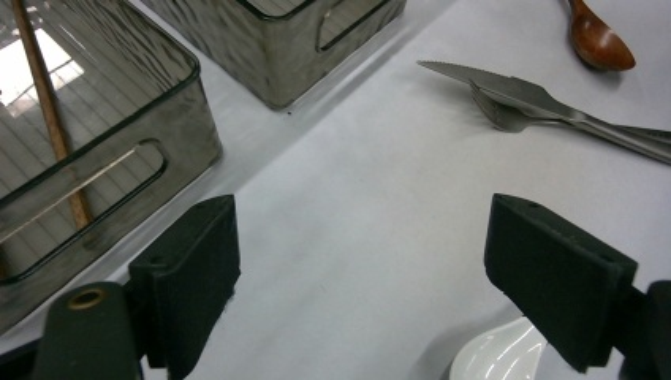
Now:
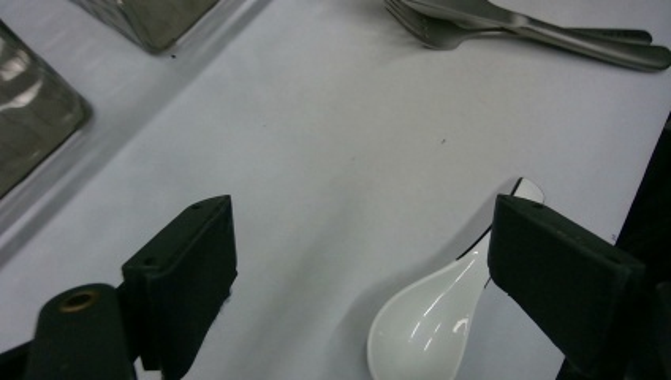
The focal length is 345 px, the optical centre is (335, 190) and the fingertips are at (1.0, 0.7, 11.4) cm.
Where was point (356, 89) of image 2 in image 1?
[438, 158]
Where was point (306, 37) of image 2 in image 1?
[397, 109]
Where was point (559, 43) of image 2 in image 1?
[610, 138]
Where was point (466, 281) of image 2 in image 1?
[529, 339]
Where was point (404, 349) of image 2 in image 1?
out of view
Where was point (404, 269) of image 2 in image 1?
[474, 319]
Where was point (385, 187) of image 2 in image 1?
[459, 245]
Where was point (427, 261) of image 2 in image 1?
[495, 314]
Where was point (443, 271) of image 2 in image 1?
[512, 326]
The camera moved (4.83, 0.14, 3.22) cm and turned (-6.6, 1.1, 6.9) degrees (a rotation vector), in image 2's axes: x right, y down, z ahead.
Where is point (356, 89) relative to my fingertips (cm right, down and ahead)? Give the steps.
In image 1: (438, 158)
Lens distortion: small
Without the rotation = (438, 158) rotated by (6.6, -1.1, -6.9) degrees = (426, 106)
Disparity in x = 426 − 356 = 70 px
Pixels from centre = 426 − 335 = 91 px
Depth = (focal length × move right − pixels from centre × move ahead) / disparity = (345 × 4.83 − 91 × 3.22) / 70 = (1666.35 − 293.02) / 70 = 1373.33 / 70 = 19.6 cm
Right of the camera = (x − centre x) × depth / focal length = (356 − 335) × 19.6 / 345 = 1.2 cm
Down from the camera = (y − centre y) × depth / focal length = (89 − 190) × 19.6 / 345 = -5.7 cm
From the fingertips = (right, down, depth) − fingertips = (1.2, -5.7, 19.6) − (1.0, 0.7, 11.4) = (0.2, -6.4, 8.2) cm
Between the fingers? no
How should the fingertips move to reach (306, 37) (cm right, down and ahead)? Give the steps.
In image 1: (397, 109)
Lens distortion: small
Without the rotation = (397, 109) rotated by (6.6, -1.1, -6.9) degrees = (379, 59)
Disparity in x = 379 − 306 = 73 px
Pixels from centre = 379 − 335 = 44 px
Depth = (focal length × move right − pixels from centre × move ahead) / disparity = (345 × 4.83 − 44 × 3.22) / 73 = (1666.35 − 141.68) / 73 = 1524.67 / 73 = 20.9 cm
Right of the camera = (x − centre x) × depth / focal length = (306 − 335) × 20.9 / 345 = -1.8 cm
Down from the camera = (y − centre y) × depth / focal length = (37 − 190) × 20.9 / 345 = -9.3 cm
From the fingertips = (right, down, depth) − fingertips = (-1.8, -9.3, 20.9) − (1.0, 0.7, 11.4) = (-2.8, -10.0, 9.5) cm
Between the fingers? no
